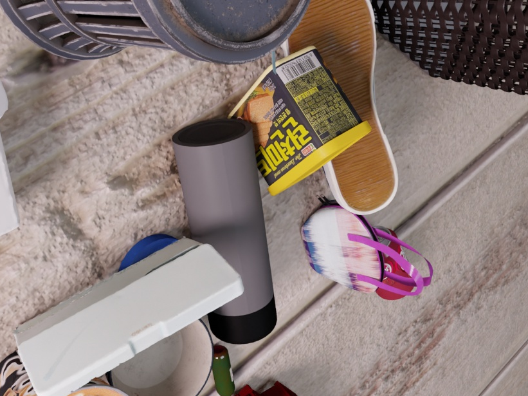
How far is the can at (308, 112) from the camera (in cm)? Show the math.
Opposite edges: (268, 190), (367, 122)
True span across the view ≈ 12.5 cm
Span in the image = √((367 - 268)² + (190 - 122)²) = 120 px
Focal length ≈ 590 px
Depth = focal length · true span / span in the image = 590 · 12.5 / 120 = 61.5 cm
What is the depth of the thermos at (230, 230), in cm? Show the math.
Opposite edges: (209, 119), (246, 344)
True span across the view ≈ 25.1 cm
Span in the image = √((246 - 209)² + (344 - 119)²) = 228 px
Depth = focal length · true span / span in the image = 590 · 25.1 / 228 = 65.0 cm
